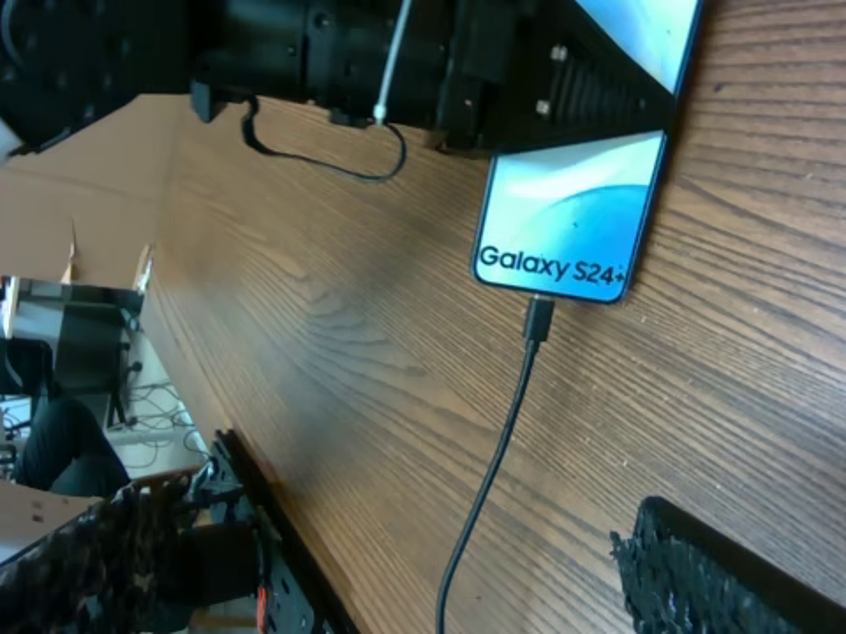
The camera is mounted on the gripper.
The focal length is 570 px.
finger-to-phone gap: 21.7 cm
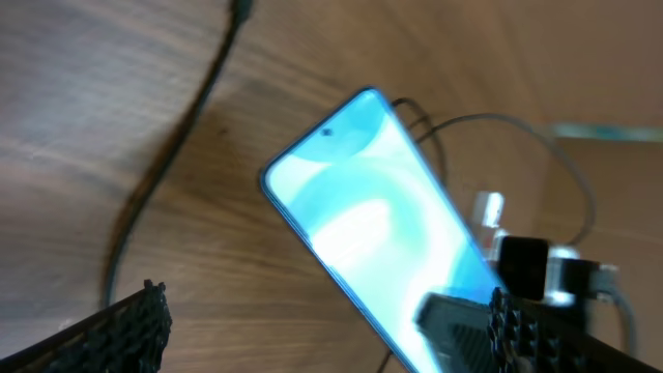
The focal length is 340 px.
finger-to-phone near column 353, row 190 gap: 6.4 cm
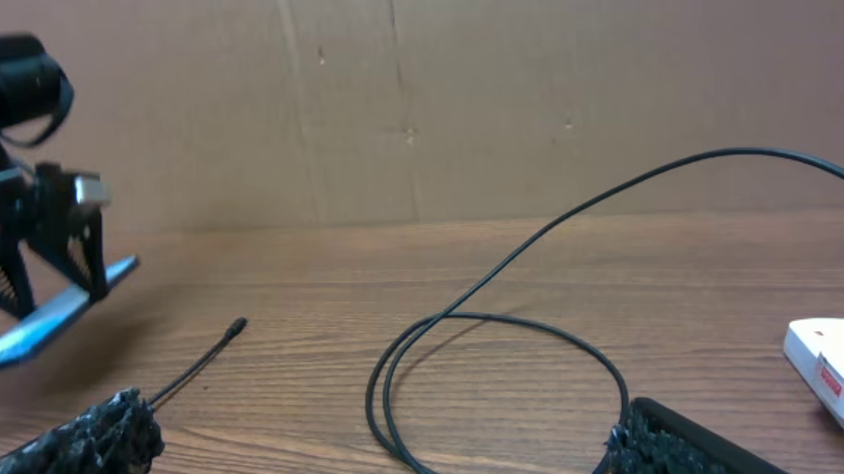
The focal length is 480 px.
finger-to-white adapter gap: 35.4 cm
